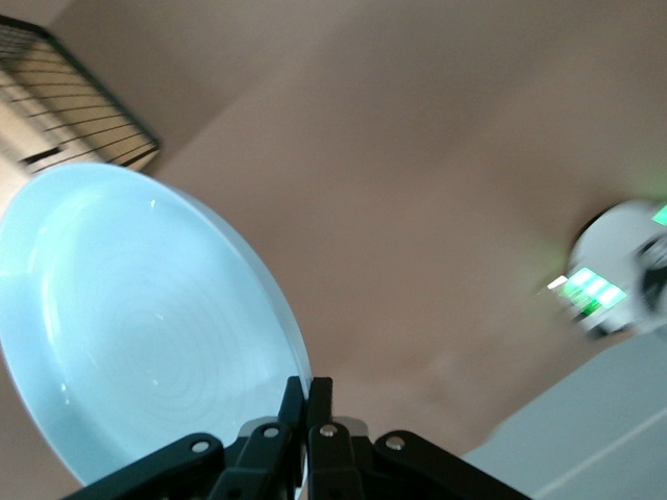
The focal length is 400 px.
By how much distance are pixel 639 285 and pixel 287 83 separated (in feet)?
1.711

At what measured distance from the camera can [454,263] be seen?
0.606 metres

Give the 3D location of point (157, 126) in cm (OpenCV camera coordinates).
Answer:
(-21.2, -14.9, 47.7)

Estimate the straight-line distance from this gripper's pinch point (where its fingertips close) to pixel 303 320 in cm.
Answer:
45.1

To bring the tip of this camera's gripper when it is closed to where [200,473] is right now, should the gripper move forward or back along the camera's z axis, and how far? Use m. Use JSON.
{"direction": "back", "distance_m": 0.060}

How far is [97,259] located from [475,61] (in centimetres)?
48.7

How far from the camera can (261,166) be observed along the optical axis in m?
0.512

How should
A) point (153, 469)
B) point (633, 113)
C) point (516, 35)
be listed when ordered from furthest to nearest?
point (633, 113)
point (516, 35)
point (153, 469)

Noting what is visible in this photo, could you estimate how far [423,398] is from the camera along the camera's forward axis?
0.709 meters

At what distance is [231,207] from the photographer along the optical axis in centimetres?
52.8

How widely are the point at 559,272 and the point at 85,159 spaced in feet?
2.136

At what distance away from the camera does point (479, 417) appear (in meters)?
0.748

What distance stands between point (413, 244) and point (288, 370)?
445 millimetres

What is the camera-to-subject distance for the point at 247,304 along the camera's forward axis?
162 mm

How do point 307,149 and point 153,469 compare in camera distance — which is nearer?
point 153,469

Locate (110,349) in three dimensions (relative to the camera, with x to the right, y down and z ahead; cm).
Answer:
(-10.3, 4.5, 18.4)

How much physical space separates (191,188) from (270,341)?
1.309 ft

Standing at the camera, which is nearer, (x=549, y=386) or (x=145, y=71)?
(x=145, y=71)

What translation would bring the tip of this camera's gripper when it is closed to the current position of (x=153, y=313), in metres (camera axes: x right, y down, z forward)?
(-0.067, -0.033, 0.009)

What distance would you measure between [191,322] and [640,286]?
0.584 meters

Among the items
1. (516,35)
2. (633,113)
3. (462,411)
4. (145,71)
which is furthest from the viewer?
(462,411)

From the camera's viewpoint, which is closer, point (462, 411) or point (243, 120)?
point (243, 120)

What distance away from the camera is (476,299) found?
0.638 m

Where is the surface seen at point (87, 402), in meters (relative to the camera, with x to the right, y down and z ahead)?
(-0.122, 0.074, 0.196)

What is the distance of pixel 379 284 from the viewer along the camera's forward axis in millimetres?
604

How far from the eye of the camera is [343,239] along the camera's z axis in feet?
1.858

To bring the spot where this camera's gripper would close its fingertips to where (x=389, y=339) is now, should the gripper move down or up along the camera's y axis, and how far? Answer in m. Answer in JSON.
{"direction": "down", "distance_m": 0.080}
